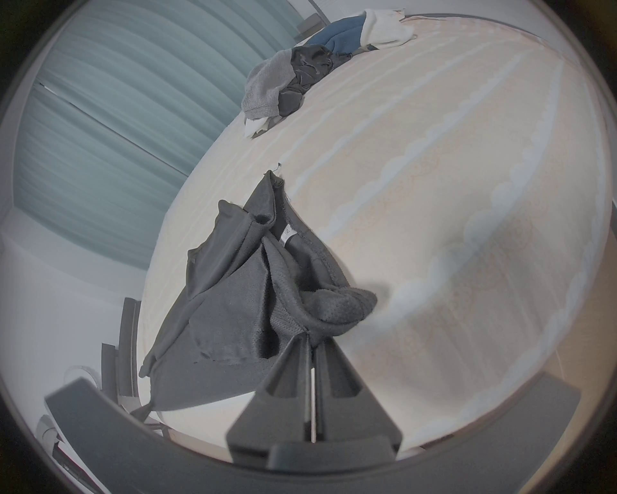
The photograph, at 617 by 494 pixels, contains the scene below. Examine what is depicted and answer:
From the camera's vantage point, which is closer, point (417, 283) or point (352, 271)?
point (417, 283)

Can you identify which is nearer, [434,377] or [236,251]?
[434,377]

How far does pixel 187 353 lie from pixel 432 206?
0.324 m

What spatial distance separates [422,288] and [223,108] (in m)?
1.669

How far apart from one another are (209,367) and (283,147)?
0.316 metres

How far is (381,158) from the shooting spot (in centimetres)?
12.5

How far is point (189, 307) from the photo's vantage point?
0.200 meters

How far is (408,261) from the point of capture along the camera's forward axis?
89 mm

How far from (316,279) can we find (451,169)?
4.88 inches

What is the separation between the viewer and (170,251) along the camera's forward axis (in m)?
0.466

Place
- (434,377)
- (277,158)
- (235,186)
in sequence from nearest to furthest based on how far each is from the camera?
(434,377) → (277,158) → (235,186)

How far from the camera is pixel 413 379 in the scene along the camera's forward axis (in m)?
0.064

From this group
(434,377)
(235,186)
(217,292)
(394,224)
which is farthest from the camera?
(235,186)

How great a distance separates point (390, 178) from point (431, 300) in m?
0.091

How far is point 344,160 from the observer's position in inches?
5.87

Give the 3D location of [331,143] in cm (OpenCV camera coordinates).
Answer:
(2.7, -11.7, 17.0)

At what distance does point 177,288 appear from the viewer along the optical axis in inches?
11.94

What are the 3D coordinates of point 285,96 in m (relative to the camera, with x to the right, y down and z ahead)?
(-0.045, -0.300, 0.261)

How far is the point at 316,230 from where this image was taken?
5.43 inches

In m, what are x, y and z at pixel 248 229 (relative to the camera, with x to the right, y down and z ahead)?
(-0.057, -0.017, 0.156)

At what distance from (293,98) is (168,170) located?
5.245 ft

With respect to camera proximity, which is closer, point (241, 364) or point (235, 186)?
point (241, 364)

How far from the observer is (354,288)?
3.95 inches
